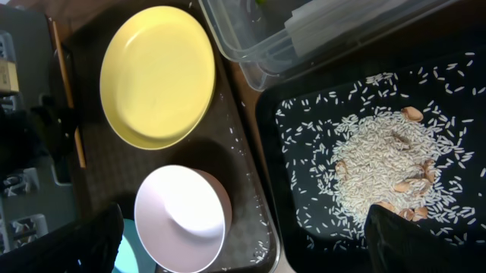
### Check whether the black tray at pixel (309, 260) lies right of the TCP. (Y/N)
Y

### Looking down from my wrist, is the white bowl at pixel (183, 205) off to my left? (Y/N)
Y

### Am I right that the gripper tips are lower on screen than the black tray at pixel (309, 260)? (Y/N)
N.

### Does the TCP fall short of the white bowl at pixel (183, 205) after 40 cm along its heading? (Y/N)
N

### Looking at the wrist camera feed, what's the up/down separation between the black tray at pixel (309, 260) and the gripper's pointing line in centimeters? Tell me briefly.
Should be 15.2 cm down.

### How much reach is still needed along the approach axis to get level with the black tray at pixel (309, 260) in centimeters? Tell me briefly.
The black tray at pixel (309, 260) is 10.6 cm ahead.

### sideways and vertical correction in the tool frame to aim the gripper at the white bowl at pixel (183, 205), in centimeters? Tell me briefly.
Move the gripper 7.4 cm left and 13.9 cm down.

